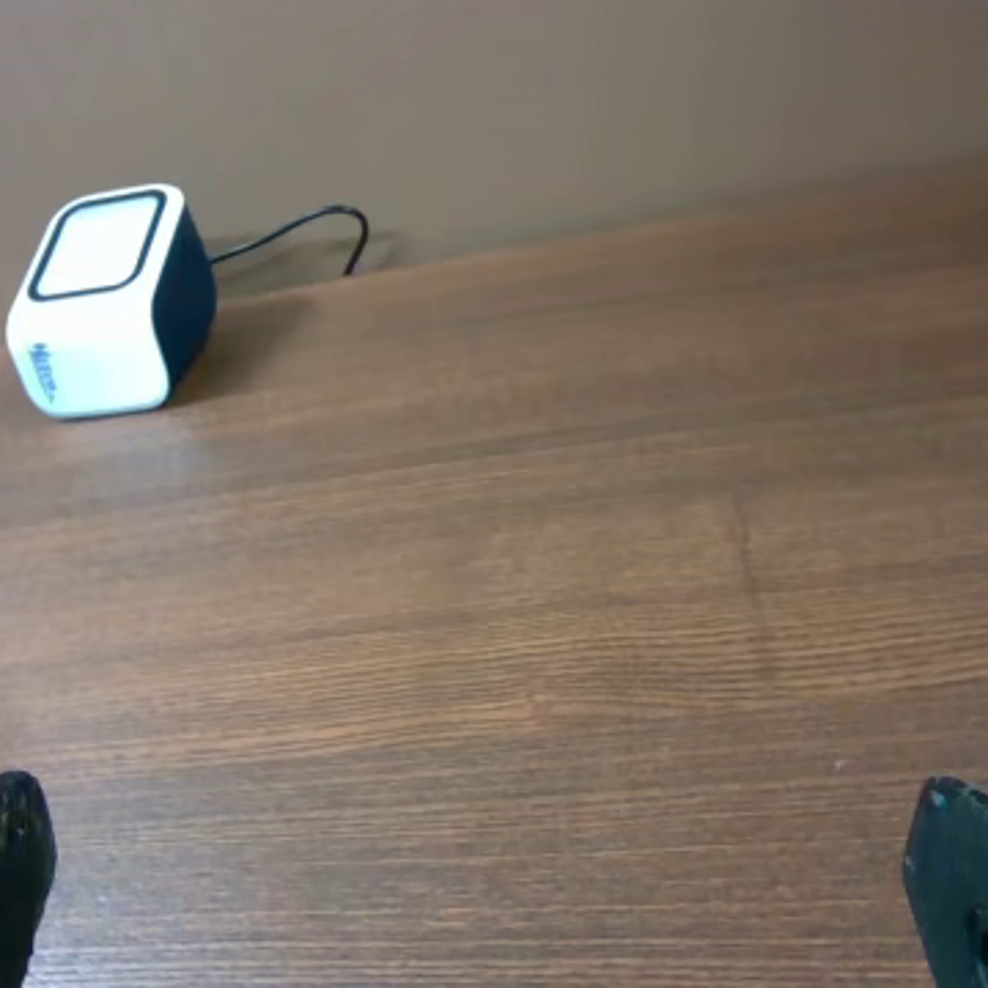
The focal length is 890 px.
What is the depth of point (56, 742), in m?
0.308
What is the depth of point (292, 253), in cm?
60.0
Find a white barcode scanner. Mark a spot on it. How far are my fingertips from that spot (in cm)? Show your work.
Where the fingertips would meet: at (478, 818), depth ≈ 9.5 cm
White barcode scanner: at (113, 306), depth ≈ 46.7 cm
Ahead = object depth - fingertip depth = 46.7 - 9.5 = 37.2 cm
Right of the fingertips ≈ -19.3 cm
Down from the fingertips ≈ -13.2 cm
Distance = √(ahead² + right² + down²) = √(37.2² + (-19.3)² + (-13.2)²) = 43.9 cm
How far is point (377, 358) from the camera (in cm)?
48.9
